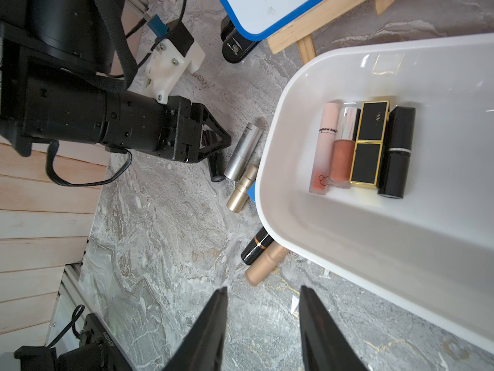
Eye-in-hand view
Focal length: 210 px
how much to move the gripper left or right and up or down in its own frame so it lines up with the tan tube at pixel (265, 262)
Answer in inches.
0.2 in left and 3.7 in down
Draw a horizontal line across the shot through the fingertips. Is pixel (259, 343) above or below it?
Below
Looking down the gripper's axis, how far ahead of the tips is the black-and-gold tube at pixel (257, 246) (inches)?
About 5.0 in
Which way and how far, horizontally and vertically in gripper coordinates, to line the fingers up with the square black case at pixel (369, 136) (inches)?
3.5 in right and 1.5 in up
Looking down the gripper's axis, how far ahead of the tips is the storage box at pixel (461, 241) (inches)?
About 2.6 in
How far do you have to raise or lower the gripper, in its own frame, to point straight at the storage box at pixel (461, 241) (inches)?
0.9 in down
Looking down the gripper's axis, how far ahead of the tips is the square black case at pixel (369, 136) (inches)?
About 5.0 in
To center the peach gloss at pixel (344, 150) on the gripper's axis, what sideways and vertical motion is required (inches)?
2.8 in right and 0.9 in up
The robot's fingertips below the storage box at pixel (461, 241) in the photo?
Yes
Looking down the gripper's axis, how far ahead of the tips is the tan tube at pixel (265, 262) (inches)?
About 4.4 in
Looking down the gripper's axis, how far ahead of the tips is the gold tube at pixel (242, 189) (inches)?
About 6.9 in
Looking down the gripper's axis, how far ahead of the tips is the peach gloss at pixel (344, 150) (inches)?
About 5.2 in
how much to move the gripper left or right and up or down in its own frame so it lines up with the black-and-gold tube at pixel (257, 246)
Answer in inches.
0.6 in left and 3.3 in down
